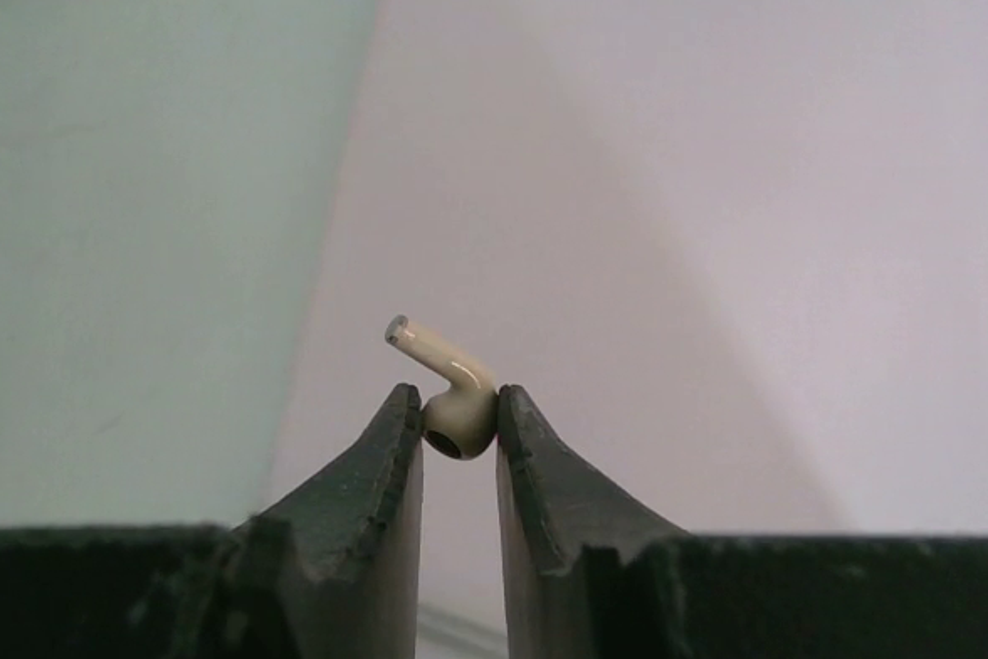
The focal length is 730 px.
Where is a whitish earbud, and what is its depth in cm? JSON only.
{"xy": [457, 417], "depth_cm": 13.6}
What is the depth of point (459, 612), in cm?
80.9
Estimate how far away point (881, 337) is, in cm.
66.3
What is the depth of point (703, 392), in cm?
70.9
